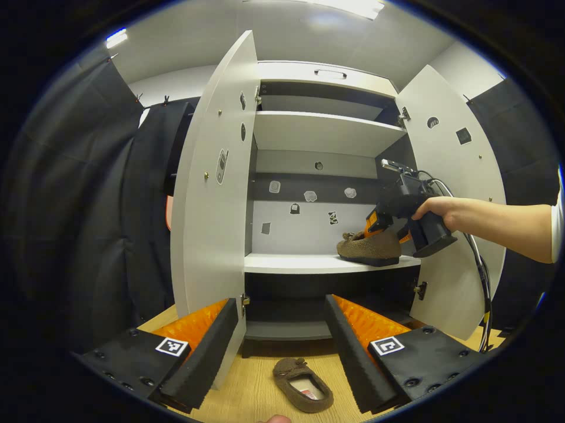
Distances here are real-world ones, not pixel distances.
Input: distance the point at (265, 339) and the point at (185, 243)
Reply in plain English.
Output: The distance is about 38.0 cm.
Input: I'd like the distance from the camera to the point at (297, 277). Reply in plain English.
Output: About 60.3 cm from the camera.
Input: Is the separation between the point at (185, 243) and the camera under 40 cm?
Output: Yes.
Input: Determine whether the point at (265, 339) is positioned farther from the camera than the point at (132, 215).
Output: No.
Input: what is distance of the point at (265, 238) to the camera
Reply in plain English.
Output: Somewhere near 69.1 cm.
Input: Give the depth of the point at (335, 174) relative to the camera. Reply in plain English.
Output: Around 70.5 cm.
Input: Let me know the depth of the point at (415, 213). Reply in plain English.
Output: It's about 28.1 cm away.
